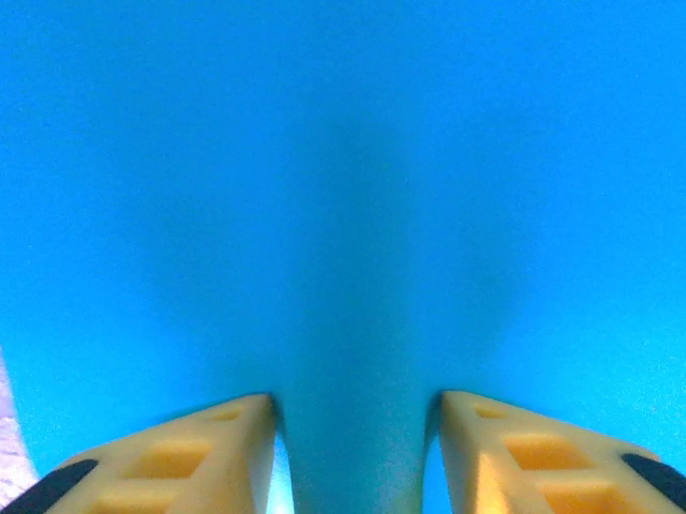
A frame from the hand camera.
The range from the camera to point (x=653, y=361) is 9.1 cm.
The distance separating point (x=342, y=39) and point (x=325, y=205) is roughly 2.8 cm.
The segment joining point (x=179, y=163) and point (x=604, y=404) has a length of 10.3 cm.
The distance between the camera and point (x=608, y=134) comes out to 7.3 cm.
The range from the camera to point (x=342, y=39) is 6.8 cm.
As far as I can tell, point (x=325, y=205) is 7.7 cm from the camera.
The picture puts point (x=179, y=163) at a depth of 7.5 cm.
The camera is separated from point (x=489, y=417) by 7.8 cm.
